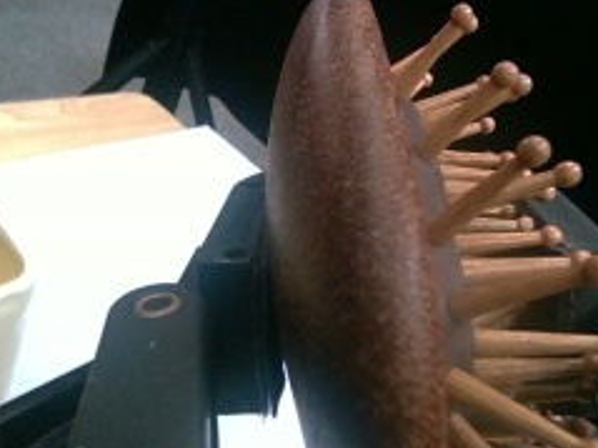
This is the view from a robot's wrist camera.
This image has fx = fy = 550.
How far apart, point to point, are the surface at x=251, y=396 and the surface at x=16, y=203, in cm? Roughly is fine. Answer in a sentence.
The distance of the surface at x=251, y=396 from the surface at x=16, y=203 is about 37 cm.
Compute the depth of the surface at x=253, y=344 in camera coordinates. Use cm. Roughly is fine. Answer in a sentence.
Along the camera's viewing axis, the surface at x=253, y=344 is 8 cm out.
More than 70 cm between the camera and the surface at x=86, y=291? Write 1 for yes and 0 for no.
0
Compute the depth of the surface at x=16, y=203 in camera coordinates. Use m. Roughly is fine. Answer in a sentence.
In this image, the depth of the surface at x=16, y=203 is roughly 0.40 m.
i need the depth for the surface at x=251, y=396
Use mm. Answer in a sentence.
The surface at x=251, y=396 sits 81 mm from the camera.
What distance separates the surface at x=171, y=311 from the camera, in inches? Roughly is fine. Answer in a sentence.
The surface at x=171, y=311 is at a depth of 3 in.
